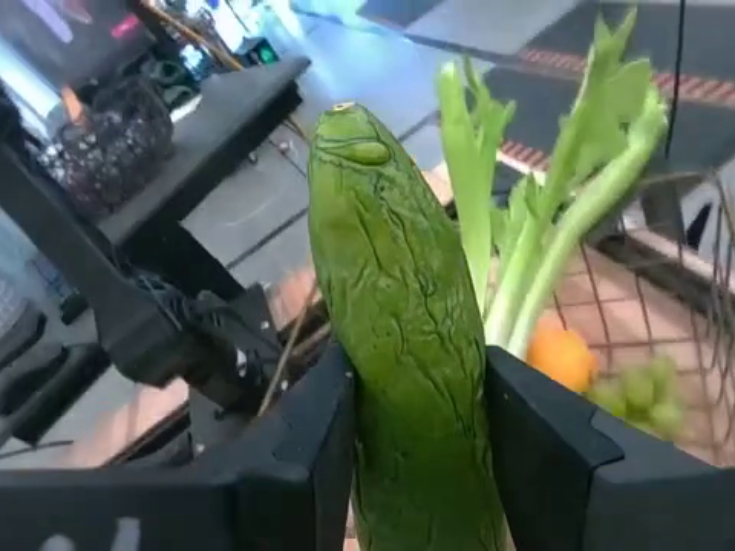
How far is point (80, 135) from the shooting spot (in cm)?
76.1

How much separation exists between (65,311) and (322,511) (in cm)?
88.0

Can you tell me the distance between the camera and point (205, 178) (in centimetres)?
77.7

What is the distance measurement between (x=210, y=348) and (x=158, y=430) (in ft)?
0.56

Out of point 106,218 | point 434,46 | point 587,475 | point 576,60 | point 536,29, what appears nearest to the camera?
point 587,475

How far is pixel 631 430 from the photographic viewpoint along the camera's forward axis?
0.217 feet

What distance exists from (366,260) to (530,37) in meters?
2.93

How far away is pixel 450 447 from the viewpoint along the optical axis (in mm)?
93

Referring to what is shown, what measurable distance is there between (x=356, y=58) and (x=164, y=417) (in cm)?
349.1

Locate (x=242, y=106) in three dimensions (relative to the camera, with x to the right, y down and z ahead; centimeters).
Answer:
(-20.6, -28.0, 82.4)

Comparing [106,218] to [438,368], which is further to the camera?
[106,218]

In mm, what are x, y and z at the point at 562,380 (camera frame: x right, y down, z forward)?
(127, 68, 318)

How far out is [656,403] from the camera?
0.958 feet

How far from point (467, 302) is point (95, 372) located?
30.08 inches

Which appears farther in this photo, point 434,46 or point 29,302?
point 434,46

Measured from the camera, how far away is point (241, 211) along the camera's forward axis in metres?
3.02

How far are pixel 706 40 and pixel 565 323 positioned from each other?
2087 millimetres

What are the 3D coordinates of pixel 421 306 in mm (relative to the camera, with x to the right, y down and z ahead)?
(10, 6, 89)

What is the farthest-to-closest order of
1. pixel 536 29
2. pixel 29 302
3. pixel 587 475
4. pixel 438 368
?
pixel 536 29 > pixel 29 302 > pixel 438 368 > pixel 587 475

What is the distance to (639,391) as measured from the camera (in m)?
0.29

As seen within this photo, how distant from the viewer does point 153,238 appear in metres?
0.75

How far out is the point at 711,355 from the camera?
1.051 feet
